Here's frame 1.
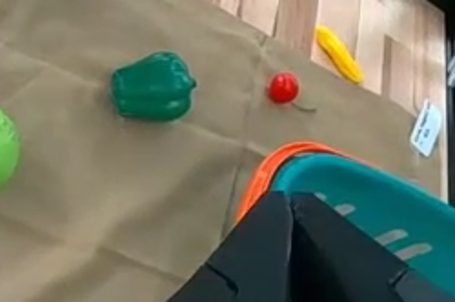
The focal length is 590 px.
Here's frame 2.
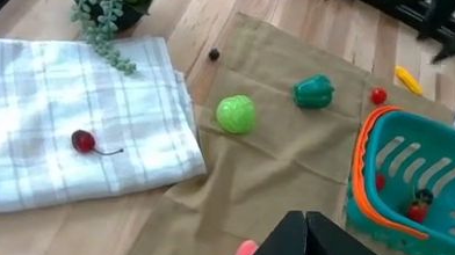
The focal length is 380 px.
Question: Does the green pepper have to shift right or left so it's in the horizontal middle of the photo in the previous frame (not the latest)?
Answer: Right.

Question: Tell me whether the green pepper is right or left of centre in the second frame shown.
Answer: Right.

